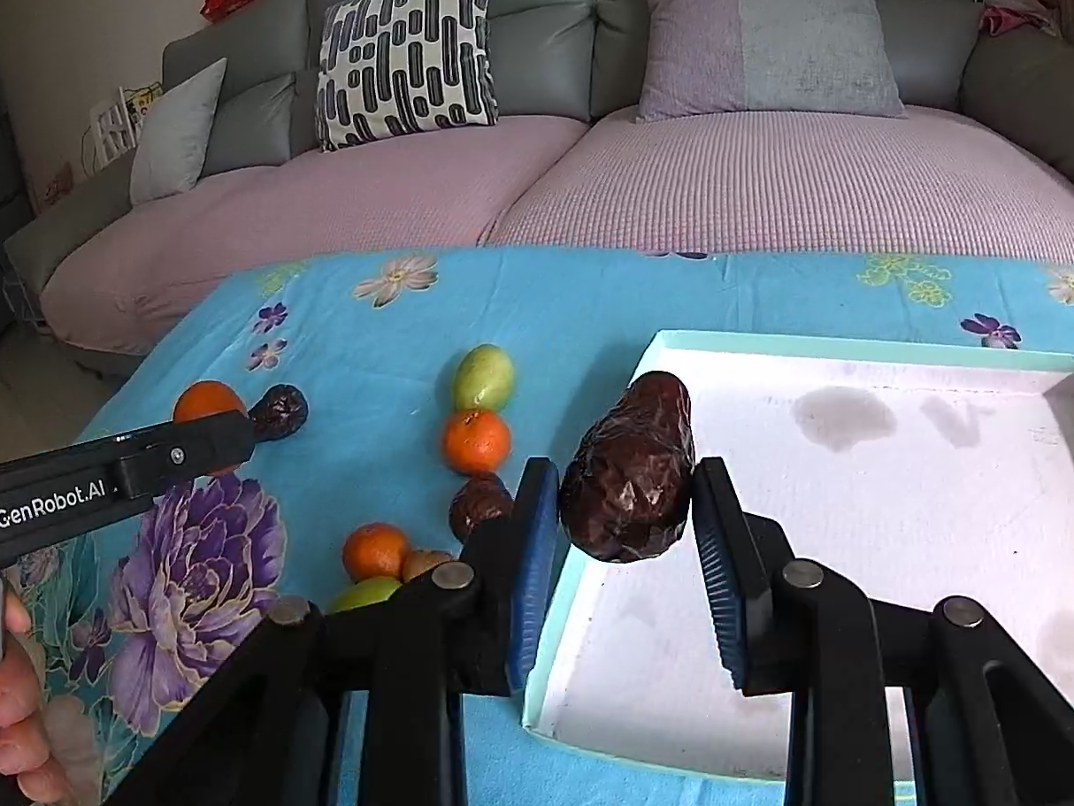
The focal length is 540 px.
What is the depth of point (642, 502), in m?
0.108
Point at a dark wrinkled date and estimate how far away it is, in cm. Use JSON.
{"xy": [629, 470], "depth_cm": 11.0}
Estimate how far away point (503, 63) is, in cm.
92.3
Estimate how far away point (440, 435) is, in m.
0.311
